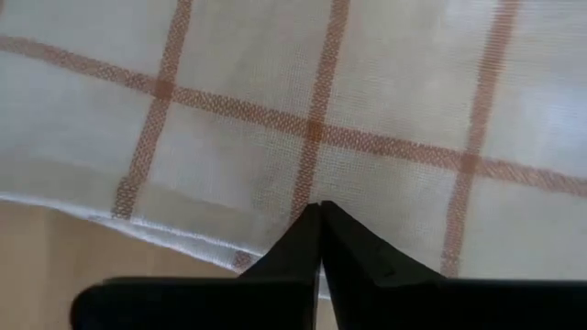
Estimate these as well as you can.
<question>what is distance between pixel 519,30 and pixel 64,59
Give it in cm. Format: JSON</question>
<answer>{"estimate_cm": 16}</answer>
<question>Estimate the distance from the camera to pixel 404,159. Give it in cm. Format: JSON</question>
<answer>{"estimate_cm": 10}</answer>
<question>distance between pixel 94,37 and pixel 25,130, in cm? Format: JSON</question>
<answer>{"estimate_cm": 4}</answer>
<question>Less than 5 cm from the camera: is that where pixel 519,30 is? Format: JSON</question>
<answer>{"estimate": false}</answer>
<question>From the camera, how far is pixel 396,234, in cm? Format: JSON</question>
<answer>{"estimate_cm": 10}</answer>
<question>How far off is pixel 547,25 from whoever took this picture, in cm? Format: JSON</question>
<answer>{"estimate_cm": 10}</answer>
<question>Would you say pixel 64,59 lies more than 4.7 cm from where the camera is? Format: JSON</question>
<answer>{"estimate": true}</answer>
